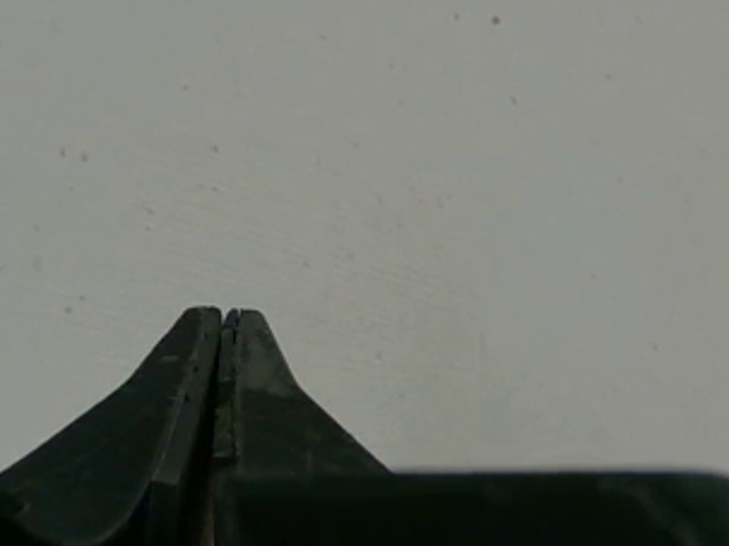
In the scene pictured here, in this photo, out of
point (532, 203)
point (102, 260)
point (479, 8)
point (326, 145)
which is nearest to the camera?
point (102, 260)

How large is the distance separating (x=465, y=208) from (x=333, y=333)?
0.092 meters

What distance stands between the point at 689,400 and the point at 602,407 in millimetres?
51

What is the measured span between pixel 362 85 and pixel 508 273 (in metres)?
0.099

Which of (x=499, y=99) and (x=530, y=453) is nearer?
(x=530, y=453)

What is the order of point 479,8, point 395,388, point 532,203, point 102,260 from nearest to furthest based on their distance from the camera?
1. point 102,260
2. point 395,388
3. point 532,203
4. point 479,8

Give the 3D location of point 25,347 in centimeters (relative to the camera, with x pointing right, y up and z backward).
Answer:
(-10.5, -2.3, -28.2)

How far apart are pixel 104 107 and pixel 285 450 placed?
0.872ft

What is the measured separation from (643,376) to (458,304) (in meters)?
0.094

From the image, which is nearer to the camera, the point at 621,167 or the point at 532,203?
the point at 532,203

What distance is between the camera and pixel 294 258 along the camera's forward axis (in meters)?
0.346

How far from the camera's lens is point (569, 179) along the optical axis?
0.439 meters

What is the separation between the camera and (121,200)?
1.041ft

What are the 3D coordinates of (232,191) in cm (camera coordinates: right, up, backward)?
(-4.9, 3.0, -34.3)

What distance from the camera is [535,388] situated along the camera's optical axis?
38.2cm

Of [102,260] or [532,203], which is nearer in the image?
[102,260]

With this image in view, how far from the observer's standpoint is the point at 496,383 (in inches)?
14.69

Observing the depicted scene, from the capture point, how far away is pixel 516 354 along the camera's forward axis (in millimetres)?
384

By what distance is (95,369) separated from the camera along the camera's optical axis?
29.1cm

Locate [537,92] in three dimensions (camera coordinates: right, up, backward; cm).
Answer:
(8.1, 8.5, -45.1)

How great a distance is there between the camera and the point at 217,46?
14.32 inches

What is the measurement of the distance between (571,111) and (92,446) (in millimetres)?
401

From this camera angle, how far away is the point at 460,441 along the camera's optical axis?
354 mm
